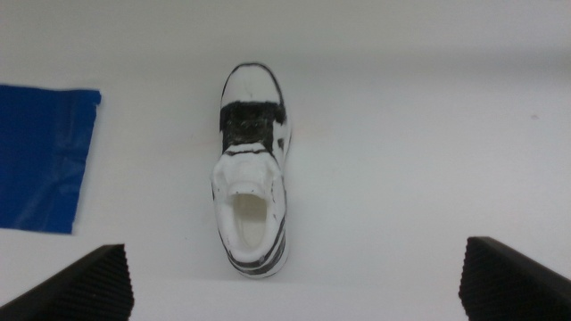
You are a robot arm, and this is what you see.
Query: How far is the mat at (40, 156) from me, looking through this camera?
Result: approx. 35.2 cm
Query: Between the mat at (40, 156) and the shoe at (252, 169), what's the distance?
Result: approx. 21.3 cm
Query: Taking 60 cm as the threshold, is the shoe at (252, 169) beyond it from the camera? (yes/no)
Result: no
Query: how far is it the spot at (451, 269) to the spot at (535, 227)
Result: approx. 7.1 cm
